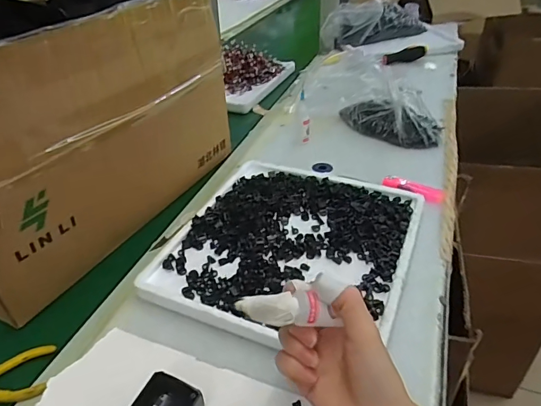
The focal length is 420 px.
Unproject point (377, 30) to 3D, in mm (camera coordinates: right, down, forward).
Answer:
(273, -440, 1089)

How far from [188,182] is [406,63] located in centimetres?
67.1

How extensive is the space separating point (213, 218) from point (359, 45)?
2.533ft

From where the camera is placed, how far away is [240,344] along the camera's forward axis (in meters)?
0.388

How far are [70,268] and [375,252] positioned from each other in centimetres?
33.9

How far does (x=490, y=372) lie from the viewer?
108.9cm

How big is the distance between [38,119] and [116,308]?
0.201 metres

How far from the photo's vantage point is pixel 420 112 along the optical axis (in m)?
0.722

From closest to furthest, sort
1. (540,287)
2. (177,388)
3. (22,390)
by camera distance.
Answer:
1. (177,388)
2. (22,390)
3. (540,287)

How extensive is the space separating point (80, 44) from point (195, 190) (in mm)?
269

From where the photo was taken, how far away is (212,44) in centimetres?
57.9

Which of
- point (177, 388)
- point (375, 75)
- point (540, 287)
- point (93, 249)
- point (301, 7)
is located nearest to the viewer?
point (177, 388)

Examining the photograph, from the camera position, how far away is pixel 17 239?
392 millimetres

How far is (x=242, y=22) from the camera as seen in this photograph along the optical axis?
4.566 ft

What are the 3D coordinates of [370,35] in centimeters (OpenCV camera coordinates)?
(25.4, -42.5, 108.5)

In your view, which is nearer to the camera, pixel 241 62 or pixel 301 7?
pixel 241 62

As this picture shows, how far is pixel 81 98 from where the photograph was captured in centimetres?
41.0

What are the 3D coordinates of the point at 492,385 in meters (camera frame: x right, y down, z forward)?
(0.569, 0.466, 1.105)

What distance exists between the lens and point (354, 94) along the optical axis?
741 millimetres

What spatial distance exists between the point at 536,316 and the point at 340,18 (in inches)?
32.56

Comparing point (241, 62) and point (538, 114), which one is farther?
point (538, 114)

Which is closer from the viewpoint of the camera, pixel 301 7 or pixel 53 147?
pixel 53 147

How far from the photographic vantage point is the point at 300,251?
470mm
